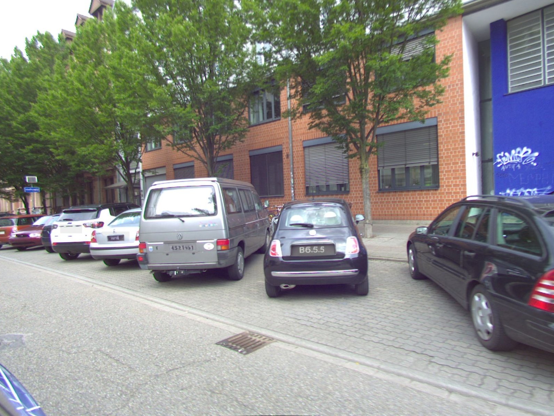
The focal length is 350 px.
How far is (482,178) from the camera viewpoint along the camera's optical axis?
13.8 m

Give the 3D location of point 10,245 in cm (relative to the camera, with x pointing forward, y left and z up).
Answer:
(1366, 1049, -144)

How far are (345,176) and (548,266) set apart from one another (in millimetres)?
12459

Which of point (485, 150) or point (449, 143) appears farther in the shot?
point (485, 150)

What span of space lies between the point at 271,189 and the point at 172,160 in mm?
9593

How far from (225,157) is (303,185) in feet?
19.0

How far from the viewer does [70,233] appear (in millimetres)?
9728

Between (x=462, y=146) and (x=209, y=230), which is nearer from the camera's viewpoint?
(x=209, y=230)

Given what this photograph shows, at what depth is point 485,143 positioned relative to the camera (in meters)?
13.7

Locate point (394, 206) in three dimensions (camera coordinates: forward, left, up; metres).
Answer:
(13.47, -4.61, 0.07)

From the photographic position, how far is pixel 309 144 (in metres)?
15.9

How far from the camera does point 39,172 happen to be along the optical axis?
25923 mm

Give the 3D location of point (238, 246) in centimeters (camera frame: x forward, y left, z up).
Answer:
(662, 73, -71)

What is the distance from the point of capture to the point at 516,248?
2980mm

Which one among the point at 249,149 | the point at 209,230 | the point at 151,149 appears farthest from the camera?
the point at 151,149

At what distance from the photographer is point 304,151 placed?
16.2 m

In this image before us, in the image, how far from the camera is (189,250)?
6.07 m

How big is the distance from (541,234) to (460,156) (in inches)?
407

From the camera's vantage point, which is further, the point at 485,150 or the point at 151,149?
the point at 151,149

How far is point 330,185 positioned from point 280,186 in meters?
2.71

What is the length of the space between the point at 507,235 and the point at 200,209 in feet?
16.7

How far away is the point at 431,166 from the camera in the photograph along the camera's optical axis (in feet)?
42.4

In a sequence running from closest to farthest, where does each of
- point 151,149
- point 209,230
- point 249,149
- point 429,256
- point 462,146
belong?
1. point 429,256
2. point 209,230
3. point 462,146
4. point 249,149
5. point 151,149
